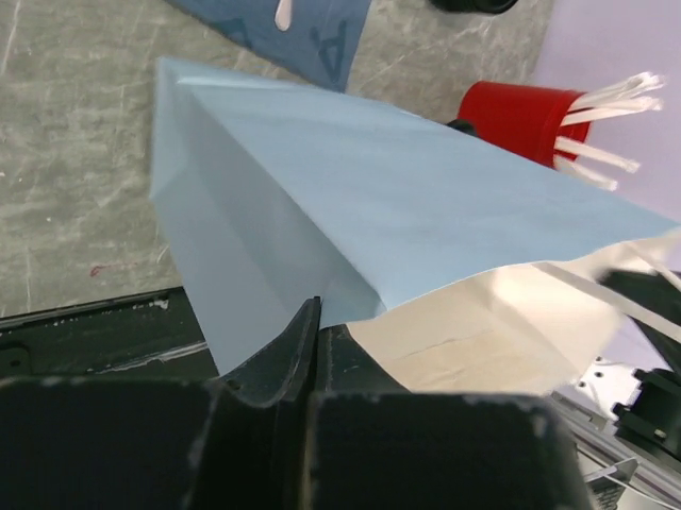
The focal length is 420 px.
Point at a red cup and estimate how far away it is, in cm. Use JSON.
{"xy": [516, 117], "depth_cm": 56.7}
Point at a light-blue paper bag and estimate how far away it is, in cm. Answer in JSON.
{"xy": [296, 193], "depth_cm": 16.9}
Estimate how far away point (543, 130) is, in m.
0.540
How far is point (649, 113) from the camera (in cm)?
64.3
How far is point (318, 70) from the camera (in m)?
0.437
